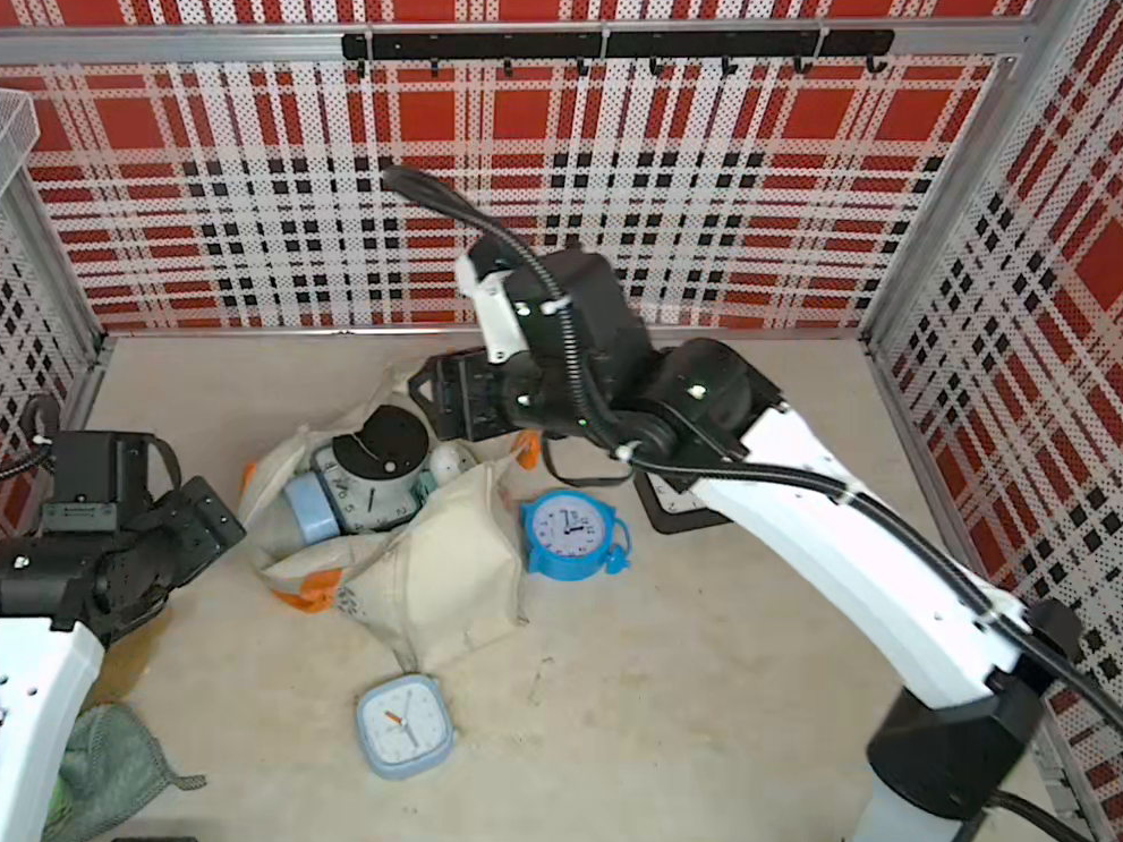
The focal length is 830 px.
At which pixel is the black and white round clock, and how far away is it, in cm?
(384, 450), 92.3 cm
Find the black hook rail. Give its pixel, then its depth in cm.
(654, 45), 88.6 cm
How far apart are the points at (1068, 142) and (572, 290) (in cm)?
75.3
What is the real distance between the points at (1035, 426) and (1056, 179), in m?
0.273
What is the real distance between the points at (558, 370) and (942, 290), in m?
0.863
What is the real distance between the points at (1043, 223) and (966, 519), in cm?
37.9
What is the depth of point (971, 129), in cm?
100.2
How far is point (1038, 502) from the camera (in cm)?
94.1
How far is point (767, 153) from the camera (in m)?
1.056
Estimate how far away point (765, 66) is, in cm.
95.7
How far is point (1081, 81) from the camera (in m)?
0.876
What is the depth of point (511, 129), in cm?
102.9
